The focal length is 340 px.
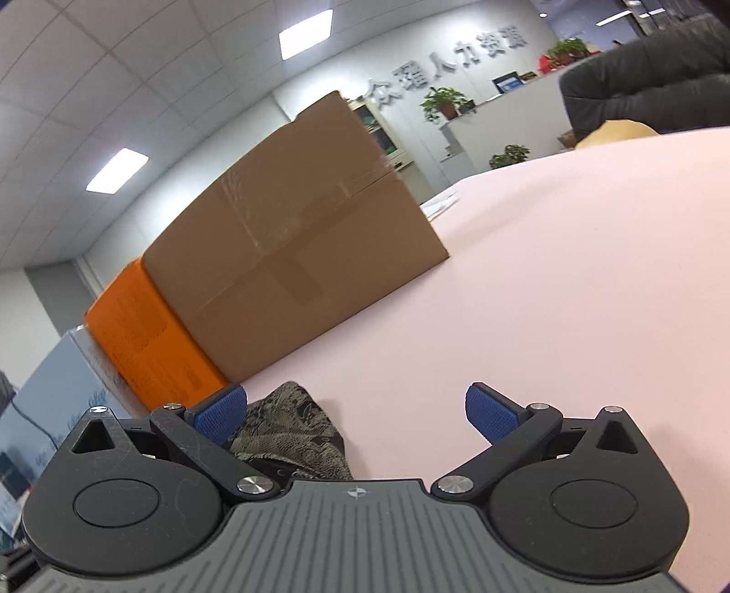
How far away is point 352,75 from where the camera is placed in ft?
12.059

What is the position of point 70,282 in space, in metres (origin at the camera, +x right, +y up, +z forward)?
(-3.710, 0.320, 3.239)

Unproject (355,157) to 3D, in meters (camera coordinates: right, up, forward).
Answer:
(-0.004, 0.209, 0.447)

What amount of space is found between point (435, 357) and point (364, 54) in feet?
15.705

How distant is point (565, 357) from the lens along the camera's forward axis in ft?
0.571

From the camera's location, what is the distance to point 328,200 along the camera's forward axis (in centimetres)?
46.6

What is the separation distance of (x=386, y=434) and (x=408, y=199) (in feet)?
1.136

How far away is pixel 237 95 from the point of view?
305.9cm

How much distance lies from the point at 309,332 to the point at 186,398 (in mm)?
268

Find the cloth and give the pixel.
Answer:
(292, 433)

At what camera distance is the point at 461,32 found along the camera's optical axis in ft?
11.990

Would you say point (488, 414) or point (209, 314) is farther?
point (209, 314)

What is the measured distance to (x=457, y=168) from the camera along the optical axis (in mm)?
2828

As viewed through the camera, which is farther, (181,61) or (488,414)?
(181,61)

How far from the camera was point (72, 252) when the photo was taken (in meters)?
3.229

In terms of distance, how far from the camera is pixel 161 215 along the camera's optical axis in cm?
358.4

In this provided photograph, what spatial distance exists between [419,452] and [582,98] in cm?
172.5
